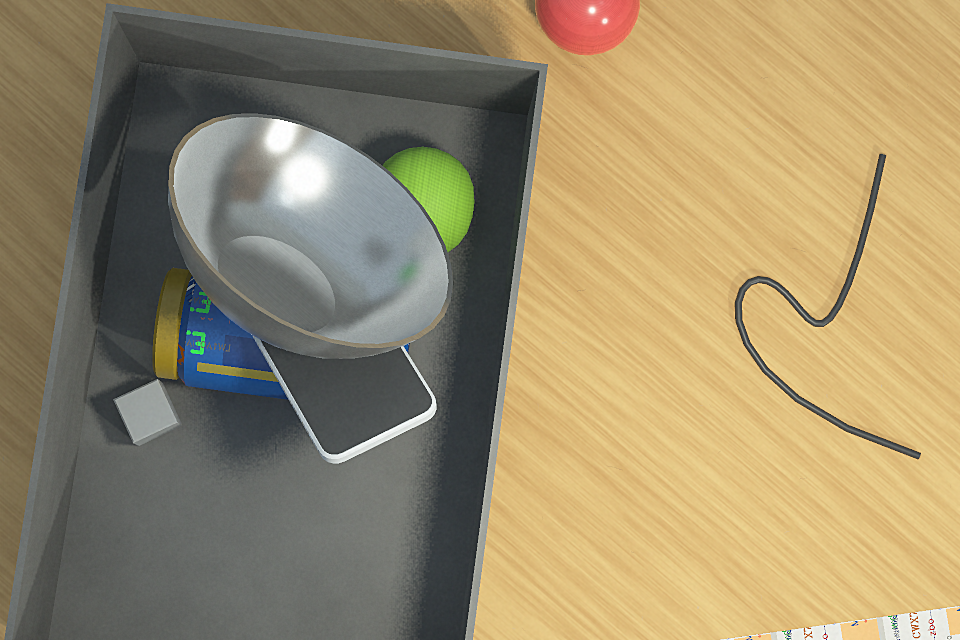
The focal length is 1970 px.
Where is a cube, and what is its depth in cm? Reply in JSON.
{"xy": [147, 412], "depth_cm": 120.9}
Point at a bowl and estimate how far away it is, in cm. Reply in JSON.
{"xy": [305, 238], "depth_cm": 117.6}
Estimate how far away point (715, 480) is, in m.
1.249
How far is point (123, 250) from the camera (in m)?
1.250
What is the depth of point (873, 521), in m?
1.250
